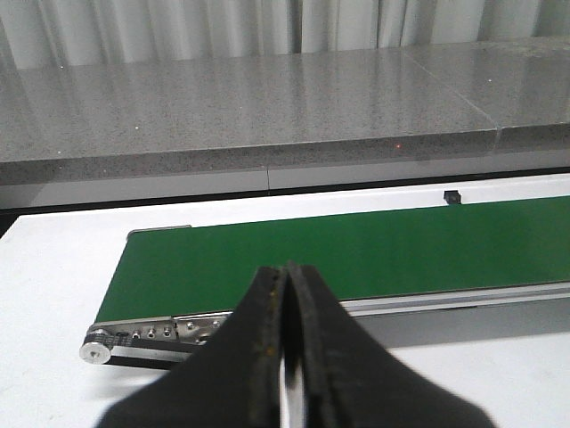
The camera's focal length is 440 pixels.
(1) Estimate how far from the lens the surface at (79,127) is. (Unit: mm)
Solution: 800 mm
(2) What depth does the camera see the surface at (489,319) at, in mm?
Solution: 485 mm
(3) Give the depth of the surface at (3,387) relative to the camera. (Unit: mm)
Solution: 439 mm
